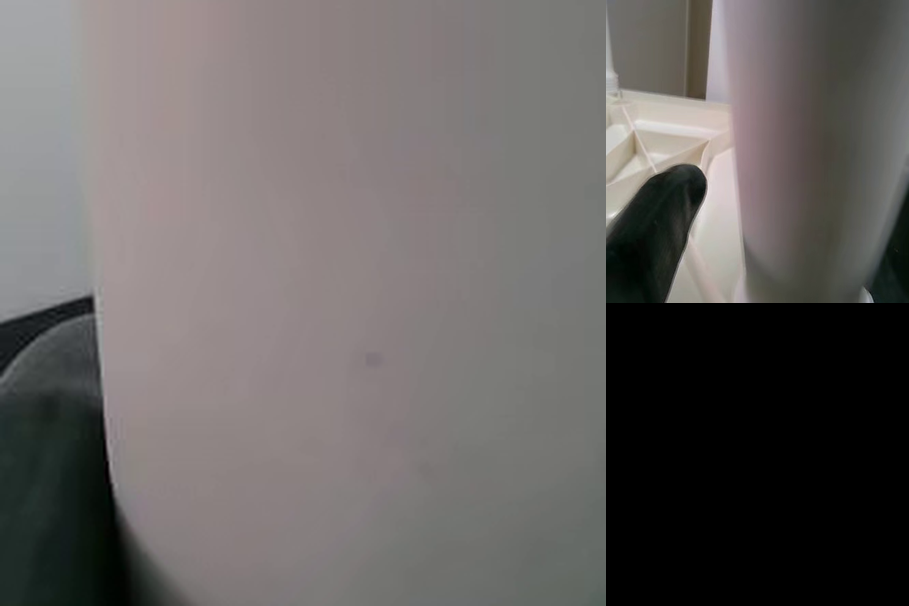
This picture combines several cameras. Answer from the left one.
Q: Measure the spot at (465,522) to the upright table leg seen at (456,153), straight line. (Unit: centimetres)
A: 1.9 centimeters.
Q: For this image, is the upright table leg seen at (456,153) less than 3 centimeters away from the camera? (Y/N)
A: N.
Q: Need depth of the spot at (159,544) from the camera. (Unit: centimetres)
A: 6.4 centimeters.
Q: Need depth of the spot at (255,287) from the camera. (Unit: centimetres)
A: 5.5 centimeters.
